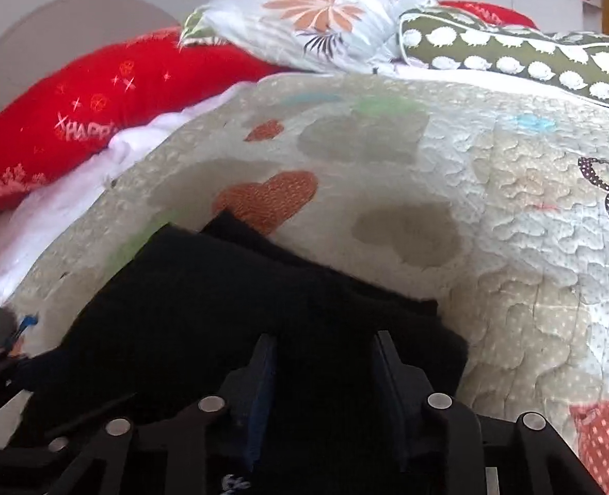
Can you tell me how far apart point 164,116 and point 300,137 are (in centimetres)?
38.6

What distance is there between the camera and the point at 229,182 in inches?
11.58

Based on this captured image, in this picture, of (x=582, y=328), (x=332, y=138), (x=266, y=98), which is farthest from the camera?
(x=266, y=98)

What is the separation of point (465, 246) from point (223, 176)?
9.18 inches

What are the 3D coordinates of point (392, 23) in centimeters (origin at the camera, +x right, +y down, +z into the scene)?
(17.0, -45.6, 51.0)

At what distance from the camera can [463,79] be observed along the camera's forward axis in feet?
1.204

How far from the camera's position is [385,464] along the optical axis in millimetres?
94

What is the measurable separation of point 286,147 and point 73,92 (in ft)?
1.862

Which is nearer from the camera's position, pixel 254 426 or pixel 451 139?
pixel 254 426

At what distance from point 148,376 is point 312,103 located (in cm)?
35.7

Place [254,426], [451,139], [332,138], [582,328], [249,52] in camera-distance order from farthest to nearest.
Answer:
[249,52] → [332,138] → [451,139] → [582,328] → [254,426]

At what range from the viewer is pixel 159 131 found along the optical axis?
481 millimetres

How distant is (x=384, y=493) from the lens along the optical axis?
3.41 inches

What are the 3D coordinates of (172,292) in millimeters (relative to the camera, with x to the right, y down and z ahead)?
(-64, 21, 144)

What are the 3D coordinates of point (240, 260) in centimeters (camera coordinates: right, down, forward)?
(-3.2, 0.7, 15.9)

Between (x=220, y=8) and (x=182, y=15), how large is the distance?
1435mm

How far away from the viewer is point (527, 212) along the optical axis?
6.83 inches

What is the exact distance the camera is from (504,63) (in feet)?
1.111

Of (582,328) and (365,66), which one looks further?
(365,66)

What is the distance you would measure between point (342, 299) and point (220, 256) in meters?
0.068

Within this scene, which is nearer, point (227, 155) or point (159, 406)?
point (159, 406)

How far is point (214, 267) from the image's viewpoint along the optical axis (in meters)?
0.154

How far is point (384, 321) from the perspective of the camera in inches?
5.05
